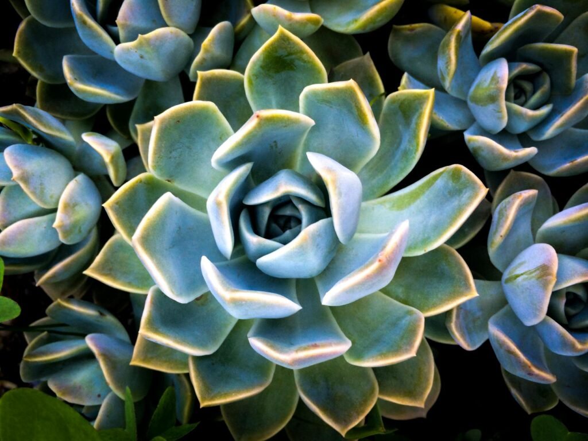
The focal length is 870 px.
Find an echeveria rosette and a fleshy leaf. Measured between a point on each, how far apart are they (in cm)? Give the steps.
Echeveria rosette: at (91, 364), depth ≈ 29.8 cm
Fleshy leaf: at (420, 203), depth ≈ 27.4 cm
Gap in the image plane ≈ 12.1 cm
Depth gap = 29.8 - 27.4 = 2.4 cm
Distance = sqrt(gap in the image plane^2 + depth gap^2) = sqrt(12.1^2 + 2.4^2) = 12.3 cm
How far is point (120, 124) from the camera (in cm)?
31.7
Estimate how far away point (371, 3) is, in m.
0.288
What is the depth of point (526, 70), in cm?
28.7
